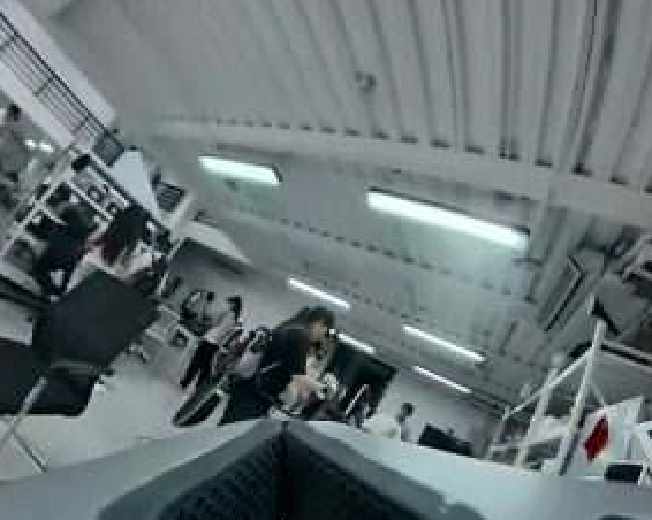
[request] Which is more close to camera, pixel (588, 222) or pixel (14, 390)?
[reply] Pixel (14, 390).
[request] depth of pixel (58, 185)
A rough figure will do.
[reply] Roughly 3.3 metres.
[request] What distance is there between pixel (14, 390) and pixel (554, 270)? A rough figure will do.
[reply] Roughly 3.9 metres.
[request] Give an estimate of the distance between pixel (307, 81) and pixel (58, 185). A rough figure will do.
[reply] Roughly 3.2 metres.
